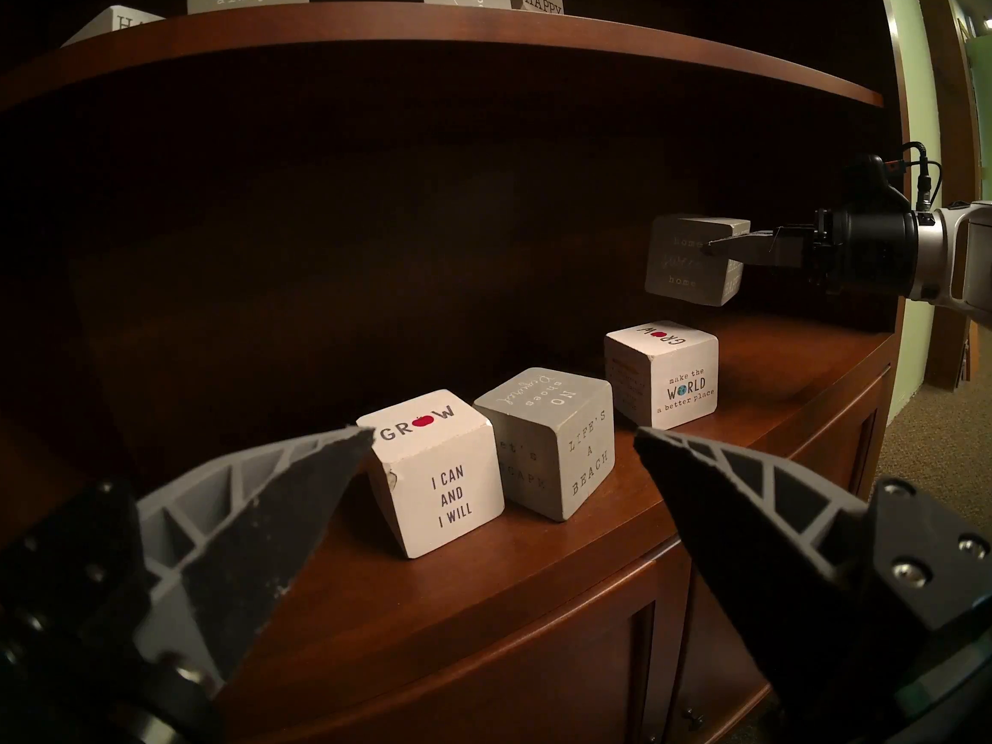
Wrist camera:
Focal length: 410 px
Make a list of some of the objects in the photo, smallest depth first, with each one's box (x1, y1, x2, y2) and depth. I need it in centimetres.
- white cube block: [356, 390, 504, 558], 25.6 cm
- white cube block: [474, 368, 615, 521], 25.7 cm
- white cube block: [605, 321, 718, 429], 34.8 cm

